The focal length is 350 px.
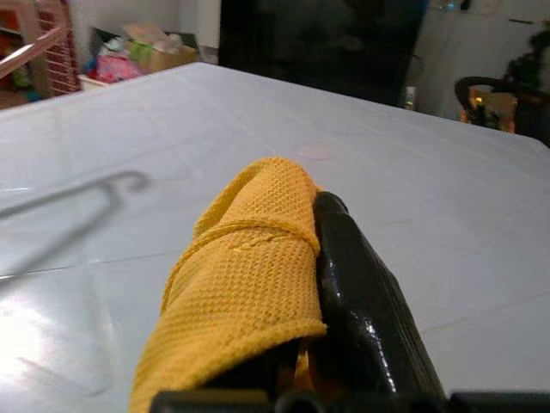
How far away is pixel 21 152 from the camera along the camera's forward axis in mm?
358

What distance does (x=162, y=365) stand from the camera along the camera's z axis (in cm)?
6.7

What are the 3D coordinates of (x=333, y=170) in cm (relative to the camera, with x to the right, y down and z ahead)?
(7.2, -4.0, 42.8)

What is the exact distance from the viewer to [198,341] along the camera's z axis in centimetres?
6.6

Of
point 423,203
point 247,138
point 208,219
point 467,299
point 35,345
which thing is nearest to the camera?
point 208,219

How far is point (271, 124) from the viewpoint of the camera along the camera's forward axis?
21.52 inches

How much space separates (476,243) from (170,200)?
0.293 metres

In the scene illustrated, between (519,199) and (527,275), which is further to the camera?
(519,199)

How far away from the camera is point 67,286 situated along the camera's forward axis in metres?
0.216

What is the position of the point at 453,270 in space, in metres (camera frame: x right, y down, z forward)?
(0.149, 0.056, 0.289)

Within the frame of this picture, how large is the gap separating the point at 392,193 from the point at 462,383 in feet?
0.766

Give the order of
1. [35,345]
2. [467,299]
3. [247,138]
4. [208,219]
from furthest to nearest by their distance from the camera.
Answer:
[247,138], [467,299], [35,345], [208,219]

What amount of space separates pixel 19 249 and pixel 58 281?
47mm

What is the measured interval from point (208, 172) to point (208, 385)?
12.87 inches

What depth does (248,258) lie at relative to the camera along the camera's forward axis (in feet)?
0.193

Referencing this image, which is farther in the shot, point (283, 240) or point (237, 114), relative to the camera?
point (237, 114)

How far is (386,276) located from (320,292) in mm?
13

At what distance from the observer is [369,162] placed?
0.471 metres

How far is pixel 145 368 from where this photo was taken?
0.070 meters

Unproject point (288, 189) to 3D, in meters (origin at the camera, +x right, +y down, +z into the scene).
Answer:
(0.003, -0.003, 0.076)

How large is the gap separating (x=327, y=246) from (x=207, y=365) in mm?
31

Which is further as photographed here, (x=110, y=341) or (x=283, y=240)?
(x=110, y=341)

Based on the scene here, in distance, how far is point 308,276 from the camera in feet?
0.194
